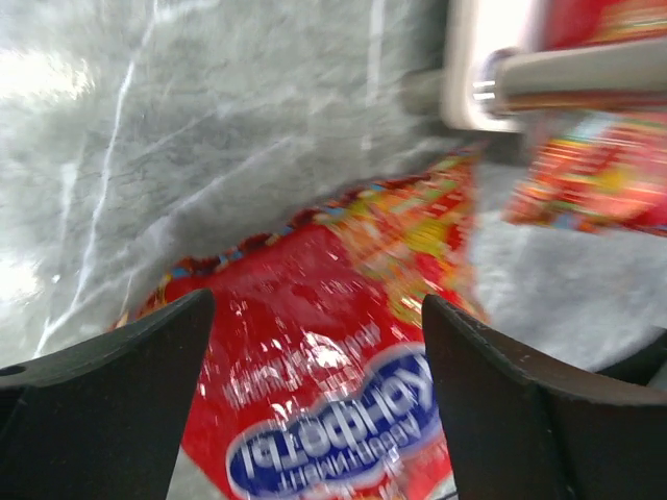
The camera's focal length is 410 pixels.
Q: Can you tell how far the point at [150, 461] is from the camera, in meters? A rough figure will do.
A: 0.10 m
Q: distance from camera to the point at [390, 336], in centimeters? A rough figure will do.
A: 20 cm
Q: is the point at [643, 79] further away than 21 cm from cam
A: no
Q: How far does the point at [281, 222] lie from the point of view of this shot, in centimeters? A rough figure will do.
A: 22 cm
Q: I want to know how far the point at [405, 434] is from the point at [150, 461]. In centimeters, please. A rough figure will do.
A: 15 cm
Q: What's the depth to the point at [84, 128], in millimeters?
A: 169 mm
